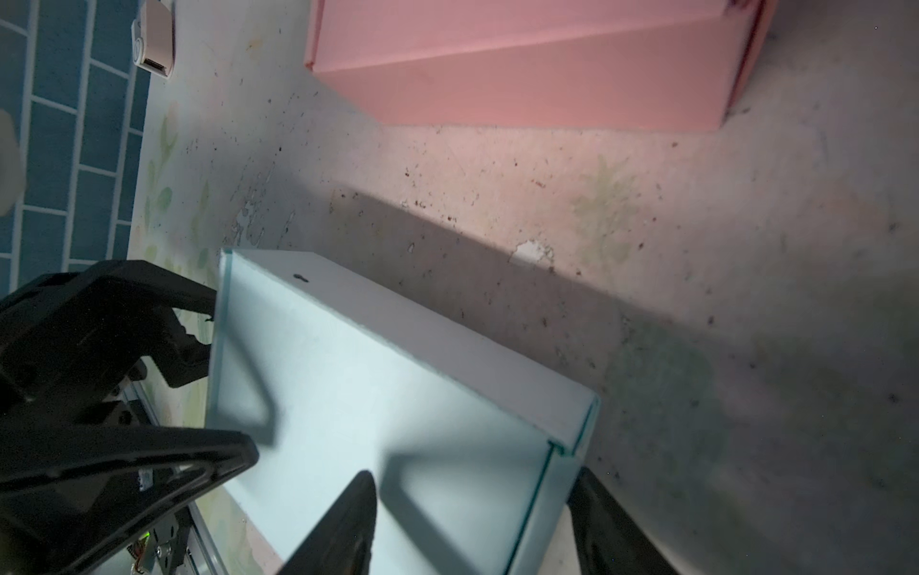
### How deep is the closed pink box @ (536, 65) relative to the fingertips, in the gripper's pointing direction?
1.8 in

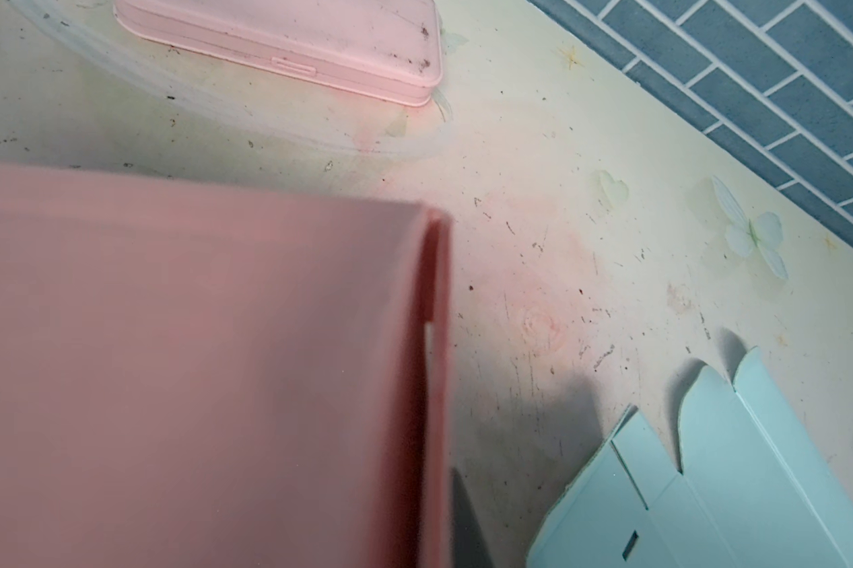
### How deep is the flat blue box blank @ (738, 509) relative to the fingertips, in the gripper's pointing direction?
5.6 in

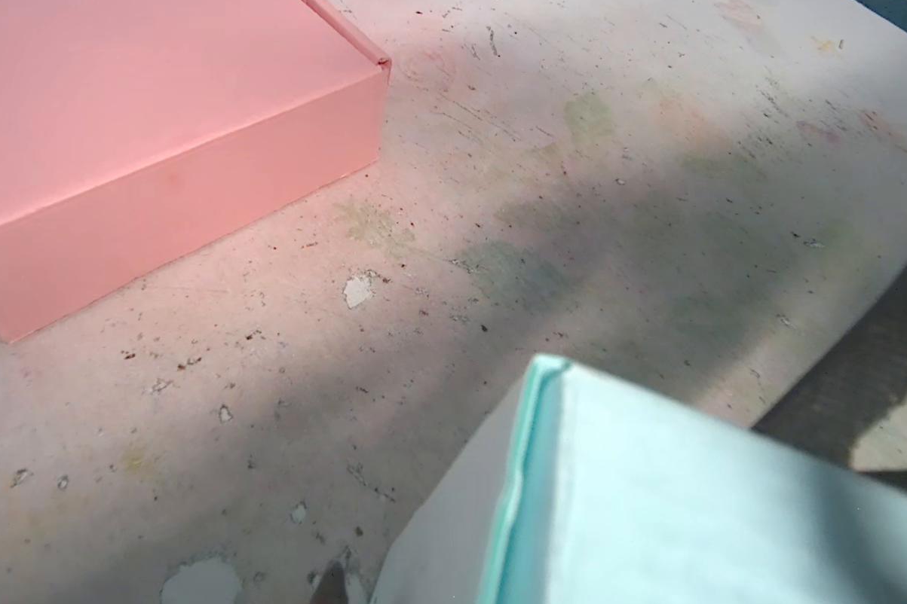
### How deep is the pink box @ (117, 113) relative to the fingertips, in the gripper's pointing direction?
4.0 in

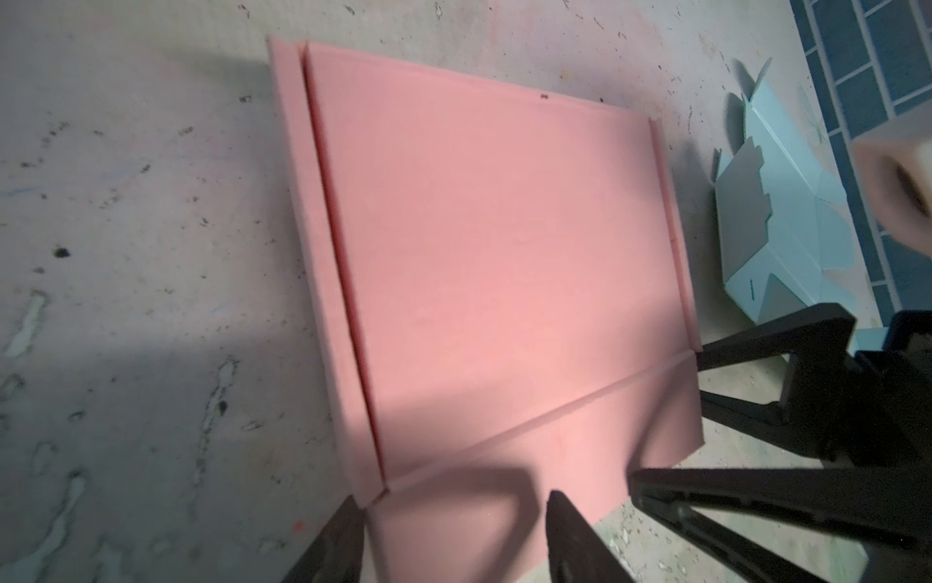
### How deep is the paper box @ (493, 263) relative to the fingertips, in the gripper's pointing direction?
1.5 in

